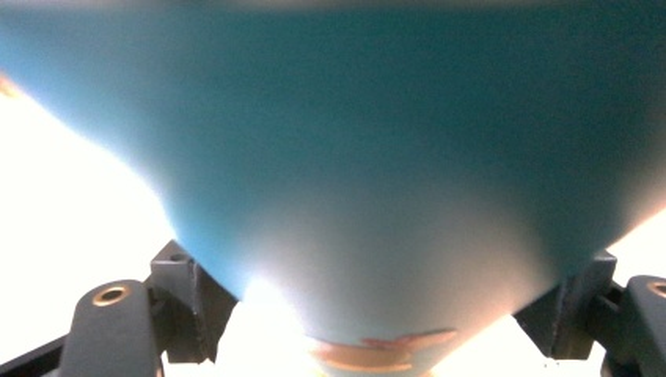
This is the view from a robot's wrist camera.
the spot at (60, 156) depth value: 238 mm
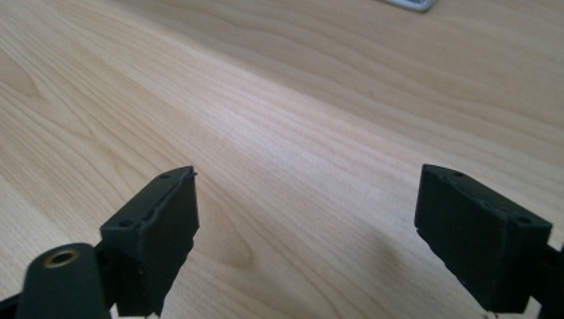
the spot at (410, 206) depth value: 139 mm
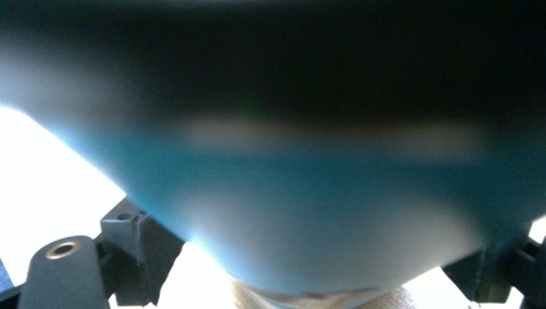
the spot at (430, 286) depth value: 103 mm
